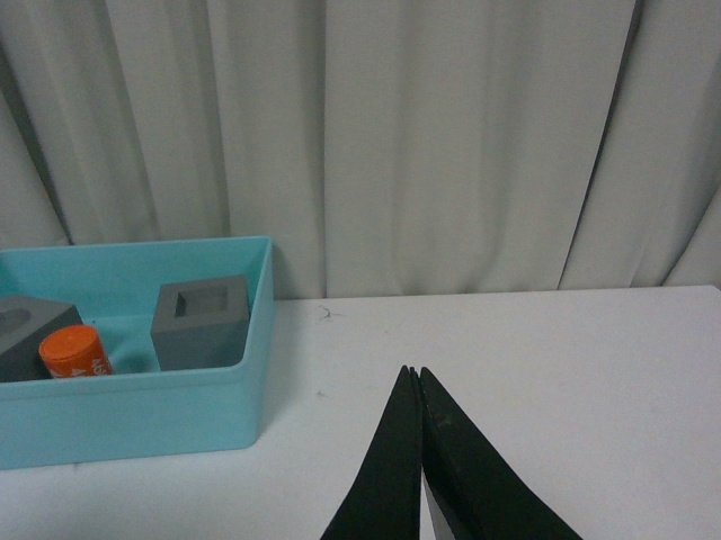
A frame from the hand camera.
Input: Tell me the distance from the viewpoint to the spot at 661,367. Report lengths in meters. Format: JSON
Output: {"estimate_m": 0.488}
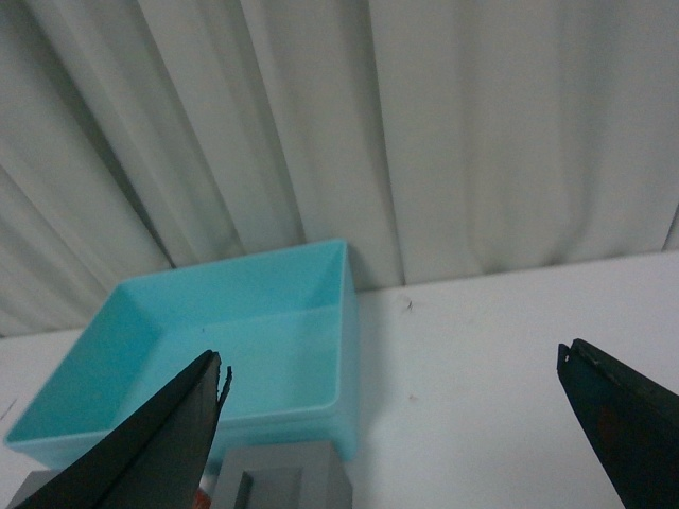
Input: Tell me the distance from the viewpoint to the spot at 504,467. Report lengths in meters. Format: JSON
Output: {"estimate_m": 0.363}
